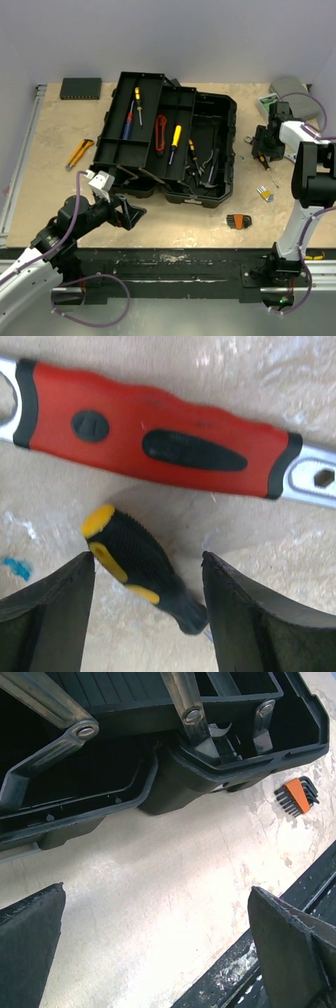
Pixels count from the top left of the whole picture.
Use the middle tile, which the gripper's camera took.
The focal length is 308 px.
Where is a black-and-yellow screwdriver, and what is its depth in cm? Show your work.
Pixel: (133, 559)
Opposite edges: (129, 589), (165, 553)
Span in the image = √((165 − 129)² + (589 − 553)²) = 51 px
Actual span ≈ 2.3 cm
Distance from the camera = focal length × actual span ÷ span in the image = 308 × 2.3 ÷ 51 = 13.9 cm
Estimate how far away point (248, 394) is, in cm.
12.1
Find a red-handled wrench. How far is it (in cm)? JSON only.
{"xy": [151, 439], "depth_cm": 11.4}
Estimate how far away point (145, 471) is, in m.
0.121
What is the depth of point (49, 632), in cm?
8.0
